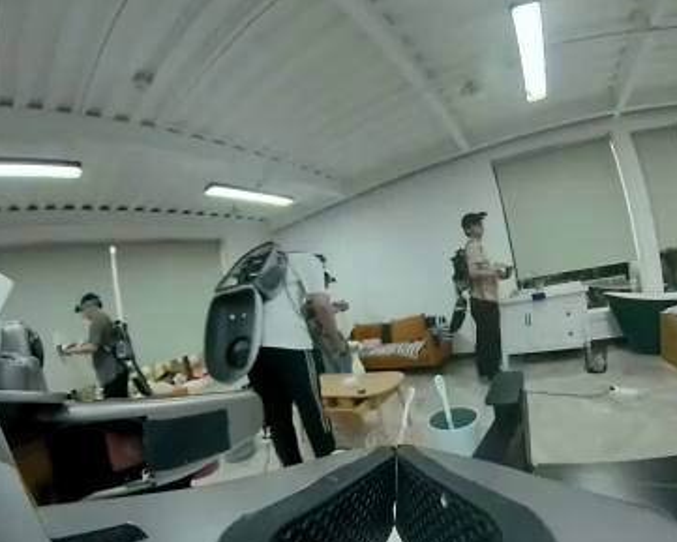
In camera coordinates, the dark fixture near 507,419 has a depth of 0.30 meters.
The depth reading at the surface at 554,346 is 2.31 meters.
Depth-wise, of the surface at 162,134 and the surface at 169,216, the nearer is the surface at 162,134.
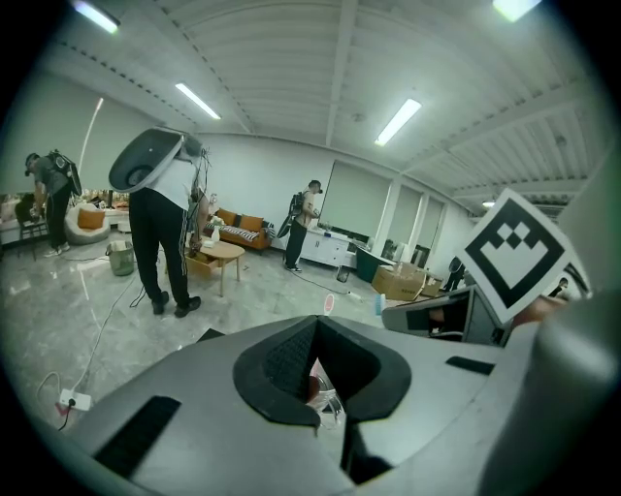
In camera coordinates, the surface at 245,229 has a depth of 3.07 meters.
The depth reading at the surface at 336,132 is 2.51 meters.
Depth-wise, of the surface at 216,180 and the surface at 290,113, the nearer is the surface at 290,113.
